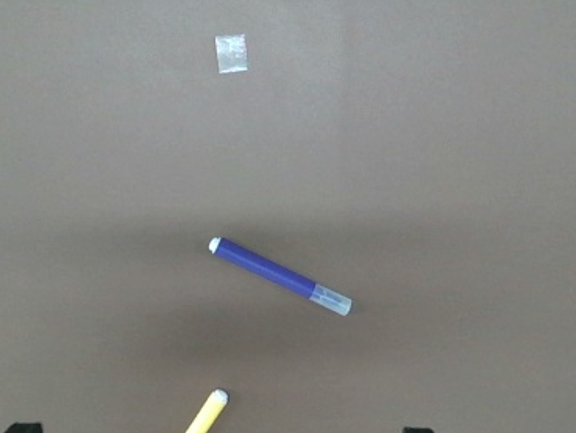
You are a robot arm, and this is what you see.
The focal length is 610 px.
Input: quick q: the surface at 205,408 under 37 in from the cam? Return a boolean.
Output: true
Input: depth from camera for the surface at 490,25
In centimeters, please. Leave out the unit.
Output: 50.0
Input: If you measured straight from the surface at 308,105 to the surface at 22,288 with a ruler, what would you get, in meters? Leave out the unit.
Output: 0.296
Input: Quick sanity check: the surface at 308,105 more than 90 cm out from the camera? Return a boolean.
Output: false
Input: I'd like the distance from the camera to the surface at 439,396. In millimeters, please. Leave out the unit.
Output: 552
